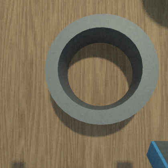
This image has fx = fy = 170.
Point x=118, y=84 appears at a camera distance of 19.8cm.
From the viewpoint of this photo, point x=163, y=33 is 19.6cm away.
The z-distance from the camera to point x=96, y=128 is 19.7cm.
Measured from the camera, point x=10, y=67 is 21.3cm away.
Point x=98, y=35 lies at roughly 17.7cm from the camera.
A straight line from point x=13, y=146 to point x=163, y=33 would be 22.5cm long.
